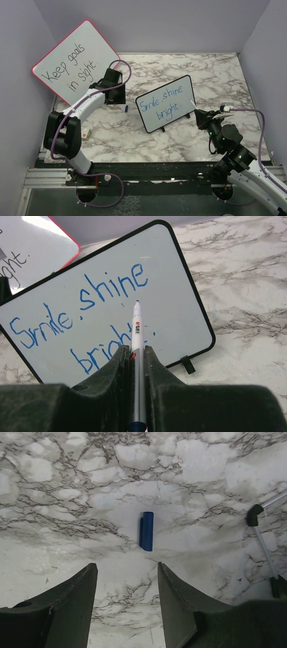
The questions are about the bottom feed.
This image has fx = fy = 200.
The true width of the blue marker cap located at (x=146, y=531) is 0.6 inches.
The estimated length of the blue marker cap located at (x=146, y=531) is 1.6 inches.
